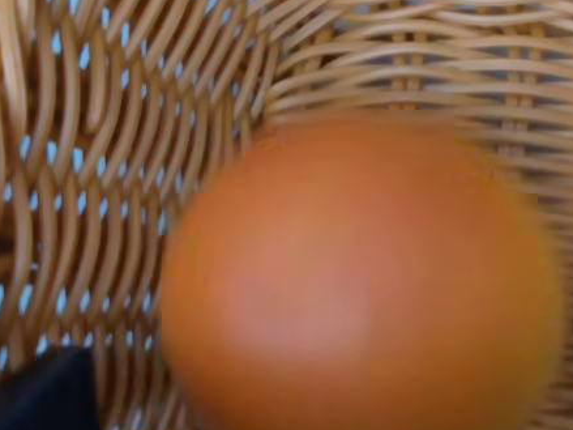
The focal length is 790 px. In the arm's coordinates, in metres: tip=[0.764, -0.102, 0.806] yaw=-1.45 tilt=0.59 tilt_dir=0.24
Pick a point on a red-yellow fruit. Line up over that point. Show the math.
Red-yellow fruit: at (359, 297)
Where the gripper would land: (390, 373)
Offset right in the image ≈ -0.005 m
Offset up in the image ≈ 0.012 m
Image right, in the arm's axes = (cos(yaw), sin(yaw)) = (cos(-1.45), sin(-1.45)) = (0.121, -0.993)
Image up, in the arm's axes = (-sin(yaw), cos(yaw)) = (0.993, 0.121)
Move = offset right * image right + offset up * image up = -0.005 * (0.121, -0.993) + 0.012 * (0.993, 0.121) = (0.011, 0.006) m
Target = tip + move = (0.764, -0.102) + (0.011, 0.006) = (0.775, -0.096) m
Length of the move = sqrt(0.011^2 + 0.006^2) = 0.013 m
Already lined up (within 0.02 m)? 0.013 < 0.02, so yes
